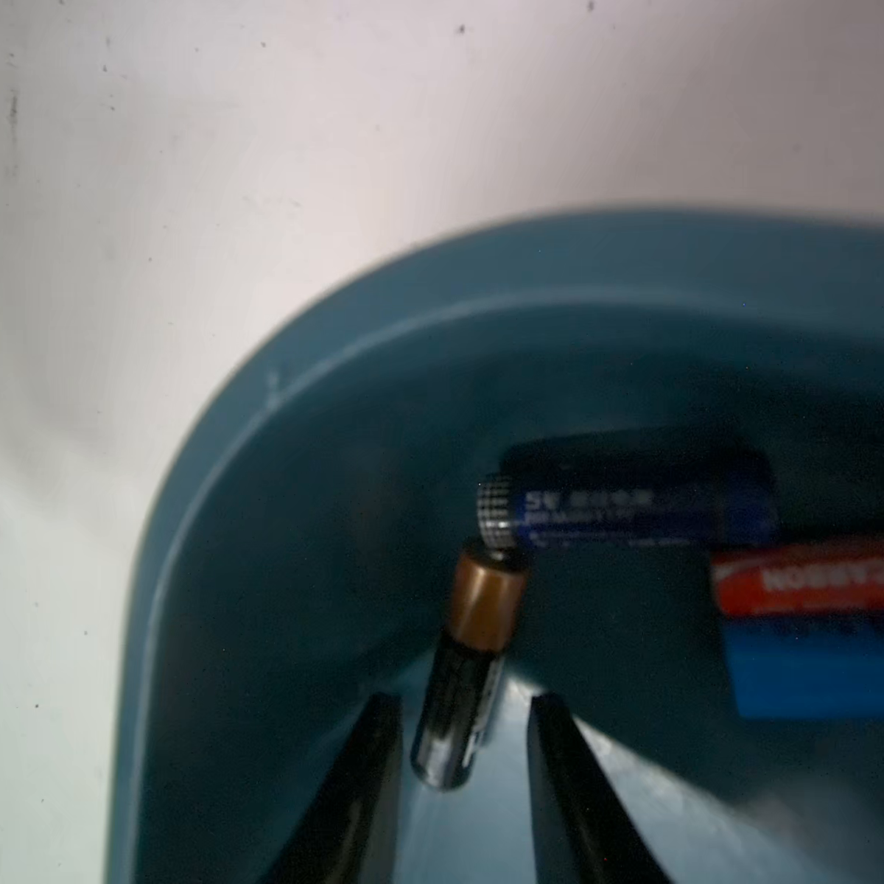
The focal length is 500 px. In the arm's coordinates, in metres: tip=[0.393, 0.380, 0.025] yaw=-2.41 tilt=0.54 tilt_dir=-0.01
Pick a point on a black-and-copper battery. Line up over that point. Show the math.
Black-and-copper battery: at (492, 572)
Spot straight below the gripper: (461, 713)
Gap right in the picture ≈ 0.007 m
Gap up in the picture ≈ 0.029 m
Picture right, in the arm's axes = (cos(yaw), sin(yaw)) = (cos(-2.41), sin(-2.41)) = (-0.744, -0.668)
Picture up, in the arm's axes = (-sin(yaw), cos(yaw)) = (0.668, -0.744)
Move = gap right × picture right + gap up × picture up = 0.007 × (-0.744, -0.668) + 0.029 × (0.668, -0.744) = (0.014, -0.026) m
New position = tip + move = (0.393, 0.380) + (0.014, -0.026) = (0.407, 0.354) m
Length of the move = √(0.014² + (-0.026)²) = 0.030 m
Lined up already (within 0.02 m)? 0.030 ≥ 0.02, so no
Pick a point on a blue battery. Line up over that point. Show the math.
Blue battery: at (709, 502)
Spot straight below the gripper: (461, 713)
Gap right in the picture ≈ 0.041 m
Gap up in the picture ≈ 0.045 m
Picture right, in the arm's axes = (cos(yaw), sin(yaw)) = (cos(-2.41), sin(-2.41)) = (-0.744, -0.668)
Picture up, in the arm's axes = (-sin(yaw), cos(yaw)) = (0.668, -0.744)
Move = gap right × picture right + gap up × picture up = 0.041 × (-0.744, -0.668) + 0.045 × (0.668, -0.744) = (0.000, -0.061) m
New position = tip + move = (0.393, 0.380) + (0.000, -0.061) = (0.393, 0.319) m
Length of the move = √(0.000² + (-0.061)²) = 0.061 m
Lined up already (within 0.02 m)? 0.061 ≥ 0.02, so no
